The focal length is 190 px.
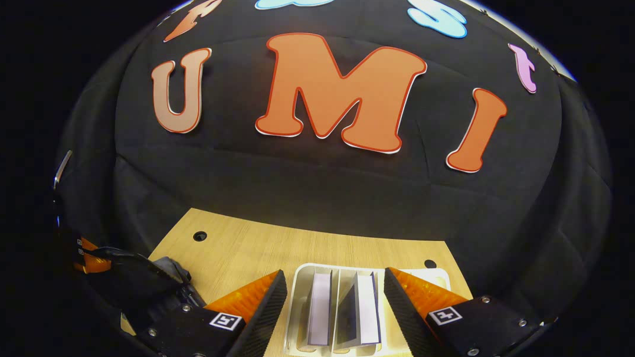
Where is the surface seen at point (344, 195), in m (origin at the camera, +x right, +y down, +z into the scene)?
(0.080, 0.057, 0.559)

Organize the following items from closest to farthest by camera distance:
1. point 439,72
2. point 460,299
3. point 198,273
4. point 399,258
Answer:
point 460,299
point 439,72
point 198,273
point 399,258

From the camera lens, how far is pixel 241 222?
2.225 ft

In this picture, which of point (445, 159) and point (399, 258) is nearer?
point (445, 159)

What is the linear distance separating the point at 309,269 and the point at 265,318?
0.919ft

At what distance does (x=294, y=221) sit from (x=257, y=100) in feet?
1.526

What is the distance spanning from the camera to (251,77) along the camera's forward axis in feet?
1.233

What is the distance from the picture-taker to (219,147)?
0.501m

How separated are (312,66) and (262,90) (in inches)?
5.15

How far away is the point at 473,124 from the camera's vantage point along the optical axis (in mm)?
362

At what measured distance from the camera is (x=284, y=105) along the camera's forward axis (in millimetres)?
410

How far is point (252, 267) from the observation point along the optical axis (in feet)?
1.608

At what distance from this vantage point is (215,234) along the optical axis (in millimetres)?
596

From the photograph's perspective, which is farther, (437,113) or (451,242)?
(451,242)

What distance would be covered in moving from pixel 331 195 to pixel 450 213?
1.446 ft

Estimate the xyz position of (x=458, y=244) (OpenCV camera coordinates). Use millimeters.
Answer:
(652, 332, 654)

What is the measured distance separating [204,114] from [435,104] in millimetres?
594

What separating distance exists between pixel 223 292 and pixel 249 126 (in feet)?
1.679

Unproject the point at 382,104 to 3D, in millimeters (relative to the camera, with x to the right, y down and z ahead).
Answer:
(141, -191, 381)

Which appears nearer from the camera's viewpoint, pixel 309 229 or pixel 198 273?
pixel 198 273

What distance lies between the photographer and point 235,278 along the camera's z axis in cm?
44.2

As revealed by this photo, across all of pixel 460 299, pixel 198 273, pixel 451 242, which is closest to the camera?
pixel 460 299

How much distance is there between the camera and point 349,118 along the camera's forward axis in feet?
1.353
